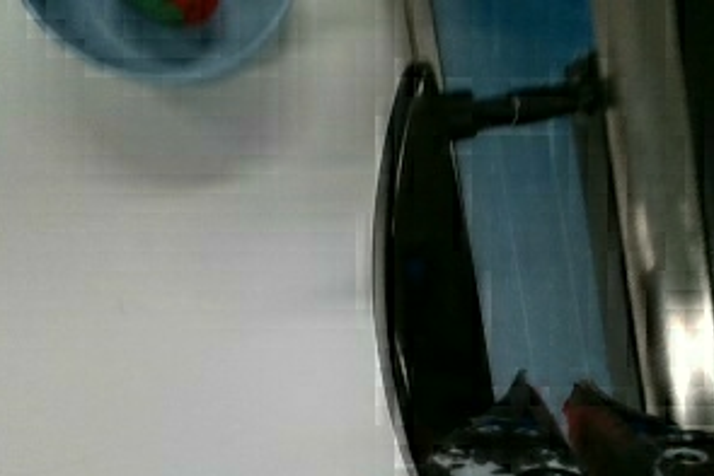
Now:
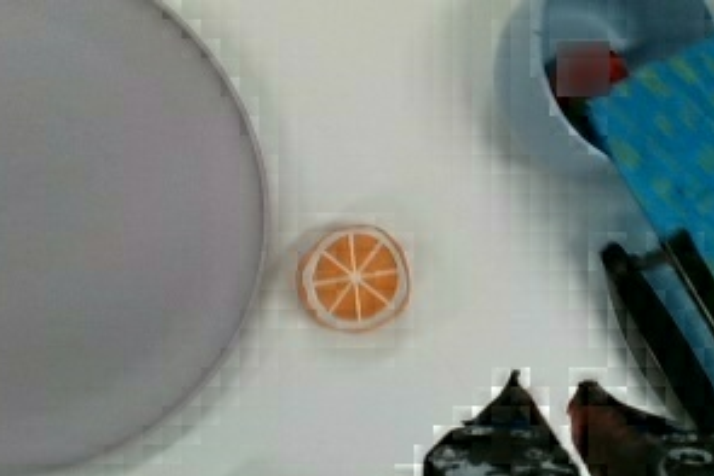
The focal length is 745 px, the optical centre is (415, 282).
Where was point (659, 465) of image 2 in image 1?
on the gripper
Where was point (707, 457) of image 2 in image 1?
on the gripper
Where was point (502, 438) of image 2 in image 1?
on the gripper
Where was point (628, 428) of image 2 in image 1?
on the gripper
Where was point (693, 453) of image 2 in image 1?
on the gripper
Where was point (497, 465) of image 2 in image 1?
on the gripper
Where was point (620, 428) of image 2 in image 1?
on the gripper
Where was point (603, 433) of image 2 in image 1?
on the gripper
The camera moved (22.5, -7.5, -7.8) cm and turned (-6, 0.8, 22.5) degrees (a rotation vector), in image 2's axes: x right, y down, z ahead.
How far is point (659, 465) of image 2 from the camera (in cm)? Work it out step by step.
Same point in image 1: it moves with the camera, so can't triangulate
Depth by eye ≈ 12.3 cm
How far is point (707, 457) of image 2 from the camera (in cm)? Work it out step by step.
Same point in image 1: it moves with the camera, so can't triangulate
Depth by eye ≈ 12.6 cm
